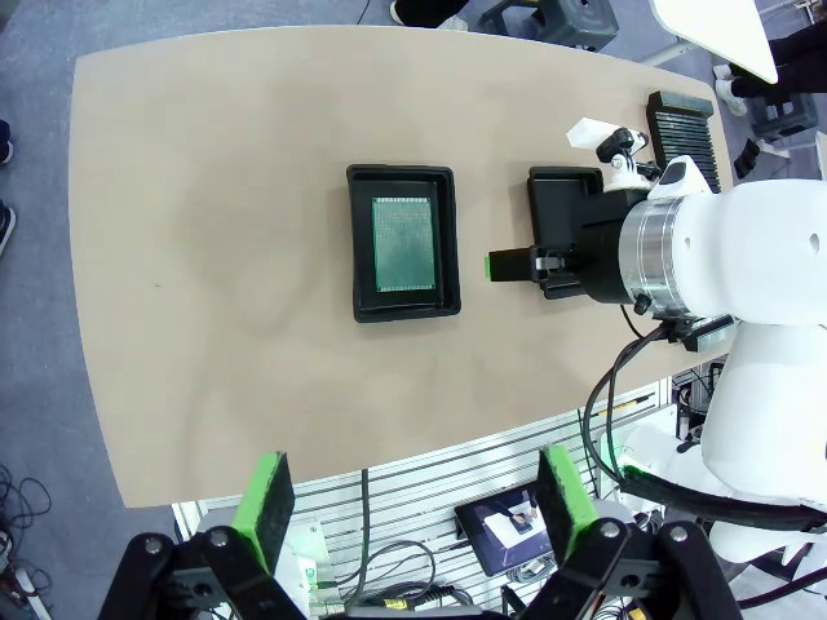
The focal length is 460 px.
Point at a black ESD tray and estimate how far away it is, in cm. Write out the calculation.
Location: (371, 181)
Edge pixels: (401, 165), (407, 318)
Span in pixels = sqrt((407 - 401)^2 + (318 - 165)^2) = 153 px
Physical span: about 19.1 cm
Distance from the camera = focal length * physical span / span in pixels = 460 * 19.1 / 153 = 57.4 cm
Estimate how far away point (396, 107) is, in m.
0.573
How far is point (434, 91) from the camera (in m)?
0.589
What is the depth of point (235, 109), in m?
0.506
